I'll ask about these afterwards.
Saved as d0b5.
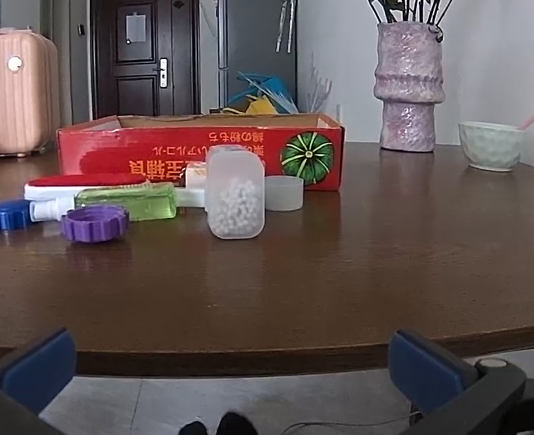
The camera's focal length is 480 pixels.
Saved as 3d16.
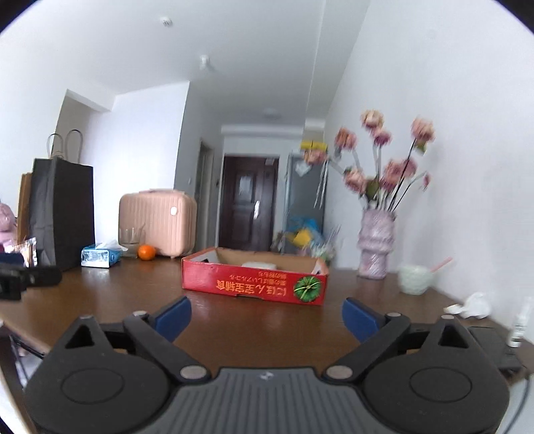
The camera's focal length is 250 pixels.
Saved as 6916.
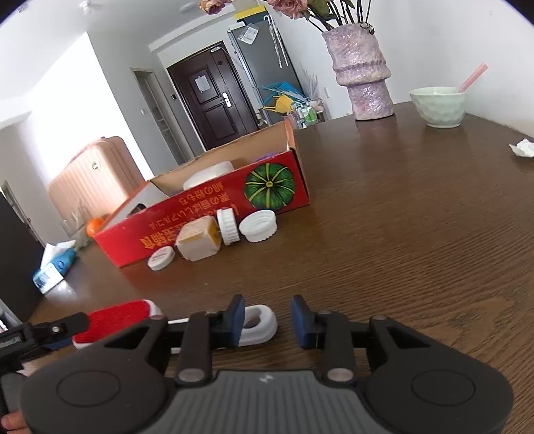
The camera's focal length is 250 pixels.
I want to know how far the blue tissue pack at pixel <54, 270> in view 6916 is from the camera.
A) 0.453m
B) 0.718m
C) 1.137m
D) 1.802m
A
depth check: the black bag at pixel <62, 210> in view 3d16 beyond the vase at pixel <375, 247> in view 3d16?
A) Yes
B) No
B
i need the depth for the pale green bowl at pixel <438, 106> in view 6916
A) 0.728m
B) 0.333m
B
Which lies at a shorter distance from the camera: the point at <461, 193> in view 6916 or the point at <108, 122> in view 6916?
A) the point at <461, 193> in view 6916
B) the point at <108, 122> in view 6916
A
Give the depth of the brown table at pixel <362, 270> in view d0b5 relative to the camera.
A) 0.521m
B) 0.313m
B
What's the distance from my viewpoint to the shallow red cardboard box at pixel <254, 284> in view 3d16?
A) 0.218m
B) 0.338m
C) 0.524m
C
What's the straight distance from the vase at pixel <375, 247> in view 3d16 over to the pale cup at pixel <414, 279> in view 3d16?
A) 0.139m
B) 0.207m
B
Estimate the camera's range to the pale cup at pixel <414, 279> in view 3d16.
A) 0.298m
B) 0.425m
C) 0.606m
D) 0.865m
C
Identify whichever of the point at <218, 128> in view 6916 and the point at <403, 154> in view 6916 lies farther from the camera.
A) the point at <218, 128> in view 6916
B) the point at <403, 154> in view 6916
A
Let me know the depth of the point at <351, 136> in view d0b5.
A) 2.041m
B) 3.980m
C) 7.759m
A
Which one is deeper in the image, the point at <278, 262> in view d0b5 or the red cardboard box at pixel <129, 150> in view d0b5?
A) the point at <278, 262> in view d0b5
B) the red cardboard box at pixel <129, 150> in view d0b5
B
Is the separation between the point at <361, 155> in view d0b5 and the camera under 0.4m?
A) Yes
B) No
B
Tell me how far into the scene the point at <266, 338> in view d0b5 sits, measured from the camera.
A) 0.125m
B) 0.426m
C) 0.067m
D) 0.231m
D
